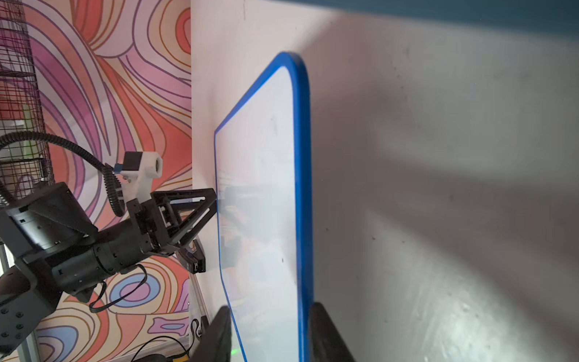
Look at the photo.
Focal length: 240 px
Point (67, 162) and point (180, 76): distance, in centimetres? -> 29.2 cm
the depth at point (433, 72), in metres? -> 0.099 m
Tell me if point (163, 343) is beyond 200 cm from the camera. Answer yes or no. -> no
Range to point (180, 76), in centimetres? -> 54.0 cm
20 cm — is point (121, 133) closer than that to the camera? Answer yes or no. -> no
